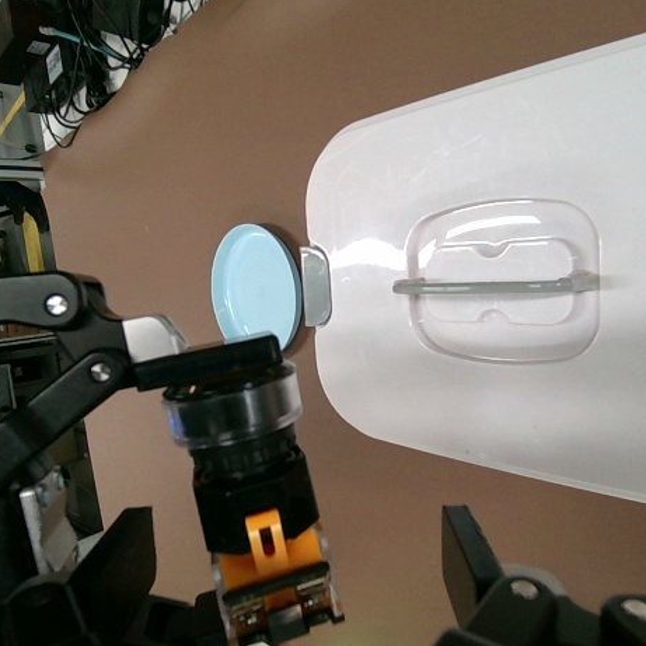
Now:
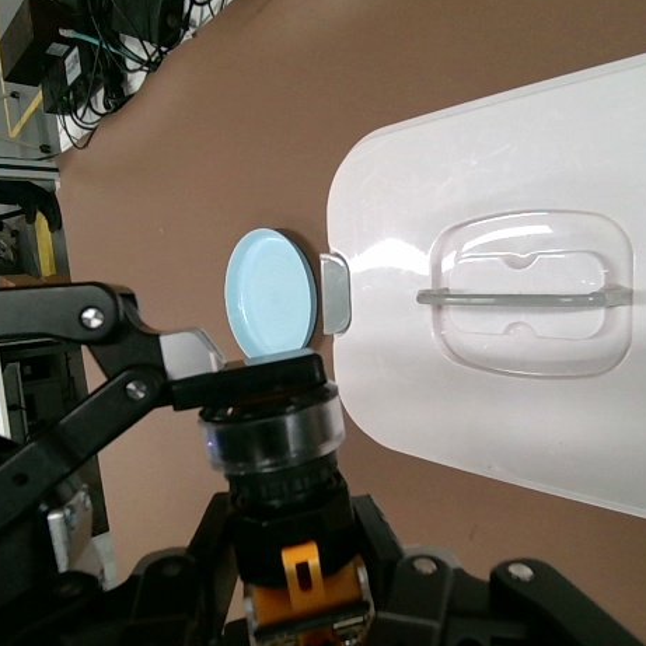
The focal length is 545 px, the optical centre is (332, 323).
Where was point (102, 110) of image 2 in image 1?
[85, 108]
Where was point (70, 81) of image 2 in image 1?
[52, 80]
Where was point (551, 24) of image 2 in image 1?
[524, 16]
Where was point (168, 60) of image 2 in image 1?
[150, 57]
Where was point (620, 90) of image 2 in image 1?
[583, 80]
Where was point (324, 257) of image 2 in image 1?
[304, 250]
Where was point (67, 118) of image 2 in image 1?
[51, 117]
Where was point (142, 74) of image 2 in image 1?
[124, 72]
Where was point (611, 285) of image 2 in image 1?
[579, 271]
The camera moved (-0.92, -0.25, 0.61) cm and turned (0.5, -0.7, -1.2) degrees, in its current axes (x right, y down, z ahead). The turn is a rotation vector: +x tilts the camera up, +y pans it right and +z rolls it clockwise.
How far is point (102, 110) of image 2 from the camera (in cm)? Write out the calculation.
Same point in image 1: (85, 108)
Lens distortion: small
Without the rotation = (85, 108) rotated by (-0.5, 0.7, 1.2) degrees = (98, 110)
Parallax in x = 98 - 102 = -4 px, too small to triangulate
Depth ~ 103.3 cm
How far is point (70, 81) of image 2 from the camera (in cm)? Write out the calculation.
Same point in image 1: (52, 80)
Lens distortion: small
Without the rotation = (52, 80) rotated by (-0.5, 0.7, 1.2) degrees = (66, 81)
Parallax in x = 66 - 70 = -4 px, too small to triangulate
Depth ~ 105.7 cm
